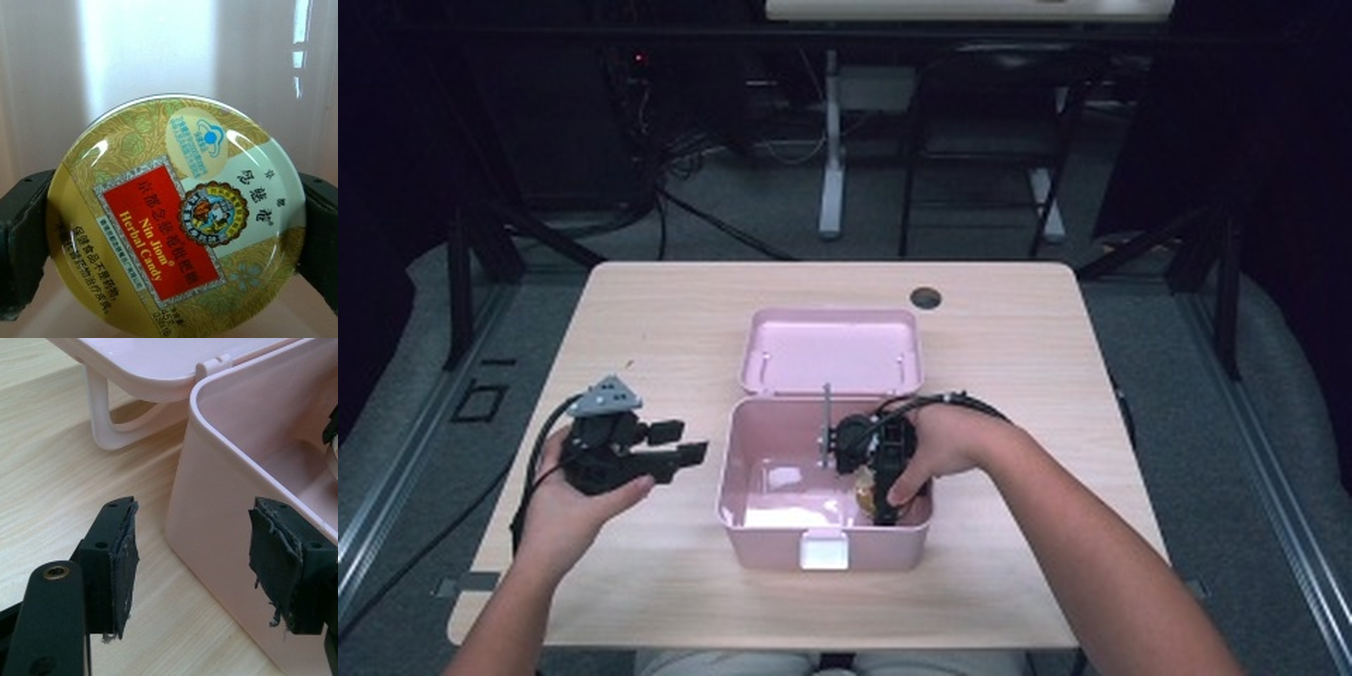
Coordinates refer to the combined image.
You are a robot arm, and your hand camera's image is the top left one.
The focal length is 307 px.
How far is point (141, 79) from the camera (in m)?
0.132
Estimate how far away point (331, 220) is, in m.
0.067
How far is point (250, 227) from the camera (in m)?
0.071
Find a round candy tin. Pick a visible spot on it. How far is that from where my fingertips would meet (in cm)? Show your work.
Where the fingertips would meet: at (164, 186), depth ≈ 11.2 cm
Round candy tin: at (174, 217), depth ≈ 7.1 cm
Forward = object depth − fingertip depth = 7.1 − 11.2 = -4.1 cm
Right of the fingertips ≈ -0.1 cm
Down from the fingertips ≈ 0.5 cm
Distance = √(forward² + right² + down²) = √((-4.1)² + (-0.1)² + 0.5²) = 4.1 cm
